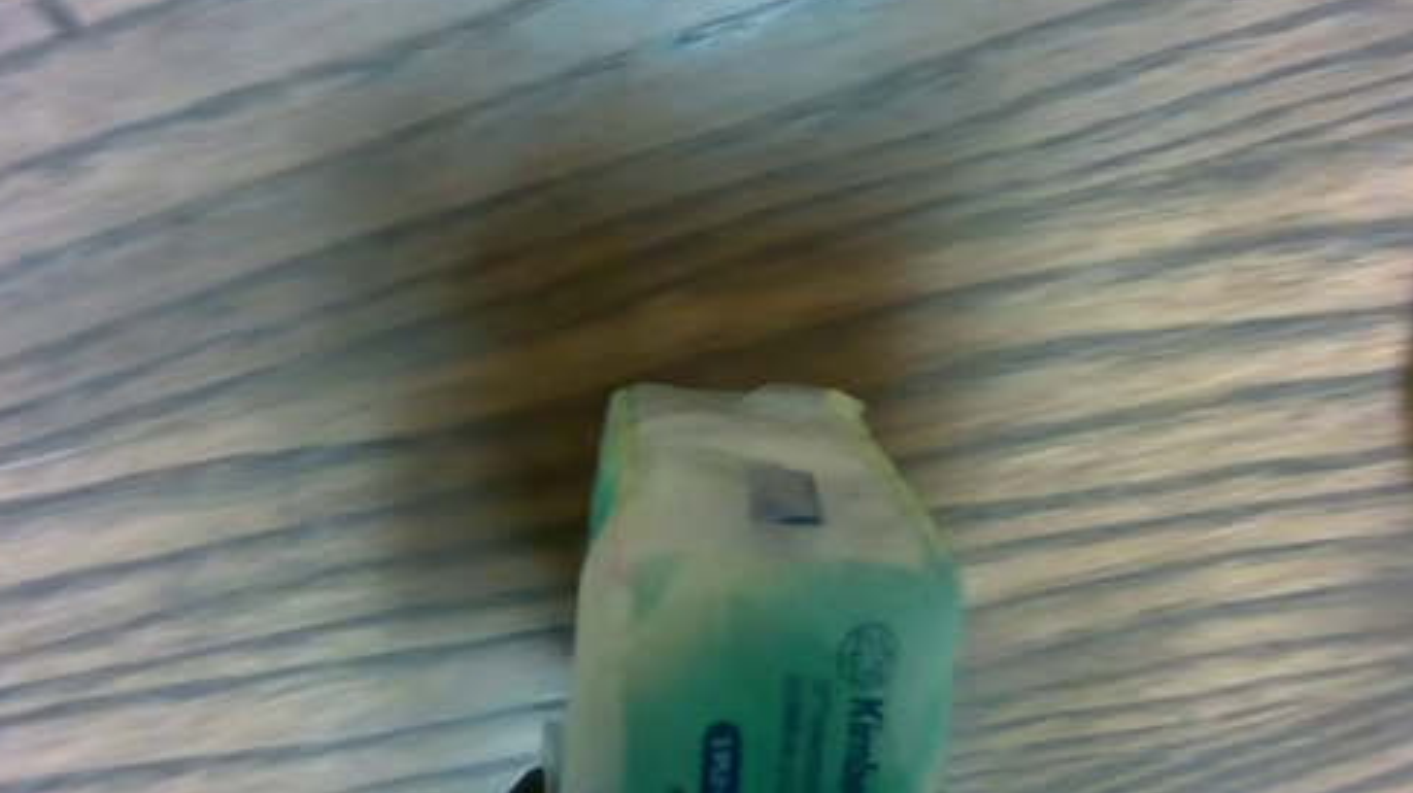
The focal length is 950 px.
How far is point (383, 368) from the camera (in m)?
0.101
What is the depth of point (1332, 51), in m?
0.100
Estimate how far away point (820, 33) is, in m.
0.095
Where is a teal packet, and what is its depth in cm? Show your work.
Pixel: (770, 593)
Opposite edges: (576, 683), (944, 725)
Size in the image = √((944 − 576)² + (725 − 683)²) = 370 px
Real size ≈ 2.6 cm
Distance = focal length × real size / size in the image = 950 × 2.6 / 370 = 6.7 cm
